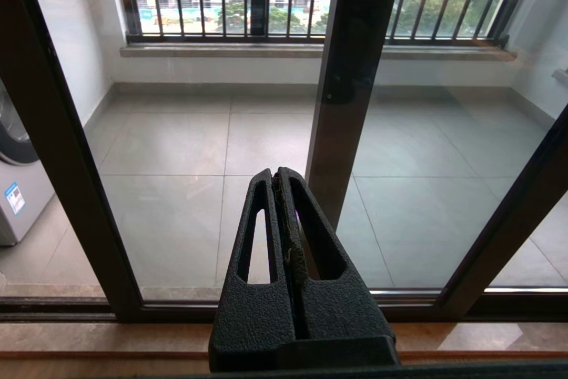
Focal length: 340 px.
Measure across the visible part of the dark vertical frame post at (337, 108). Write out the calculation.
Real span ≈ 8.0 cm
Opposite edges: (316, 103), (365, 115)
Apparent span = √((365 − 316)² + (115 − 103)²) = 50 px
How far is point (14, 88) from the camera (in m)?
0.499
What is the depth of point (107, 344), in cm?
92.0
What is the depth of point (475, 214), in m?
0.668
